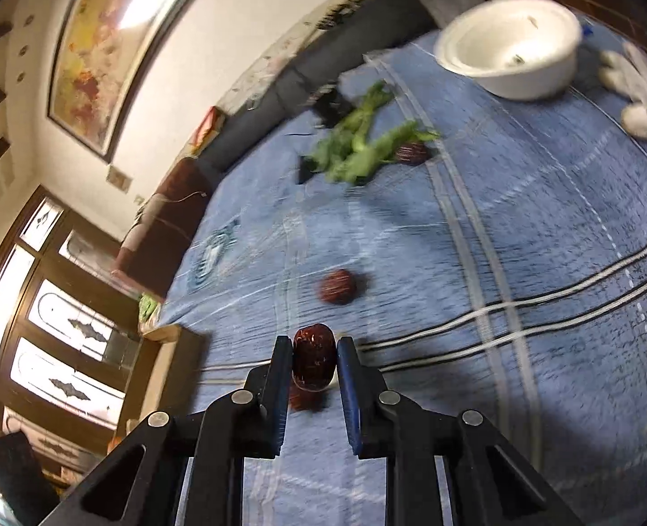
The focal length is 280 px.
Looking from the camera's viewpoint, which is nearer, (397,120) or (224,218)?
(397,120)

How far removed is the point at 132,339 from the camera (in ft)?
8.783

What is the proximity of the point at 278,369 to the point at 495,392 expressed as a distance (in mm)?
94

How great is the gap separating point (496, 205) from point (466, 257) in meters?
0.042

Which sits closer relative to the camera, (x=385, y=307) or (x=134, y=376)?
(x=385, y=307)

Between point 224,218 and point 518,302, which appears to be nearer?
point 518,302

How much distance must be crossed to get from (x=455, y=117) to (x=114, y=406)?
12.241 ft

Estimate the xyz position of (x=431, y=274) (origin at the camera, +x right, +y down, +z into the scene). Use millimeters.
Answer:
(59, 6, 142)

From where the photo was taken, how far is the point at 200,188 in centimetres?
168.4

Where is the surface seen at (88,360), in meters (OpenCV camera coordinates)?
(-2.671, 1.088, 2.144)

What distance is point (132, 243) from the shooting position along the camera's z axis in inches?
52.19

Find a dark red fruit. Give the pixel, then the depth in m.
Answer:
(313, 358), 0.111 m

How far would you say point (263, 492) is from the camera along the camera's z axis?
5.35 inches

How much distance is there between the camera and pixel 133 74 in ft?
3.777

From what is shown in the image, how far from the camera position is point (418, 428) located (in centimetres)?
6.1

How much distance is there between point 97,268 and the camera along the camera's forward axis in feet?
8.348

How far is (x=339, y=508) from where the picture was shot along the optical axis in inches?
4.06

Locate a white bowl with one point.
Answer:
(535, 80)

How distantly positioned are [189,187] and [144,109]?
73.1 centimetres
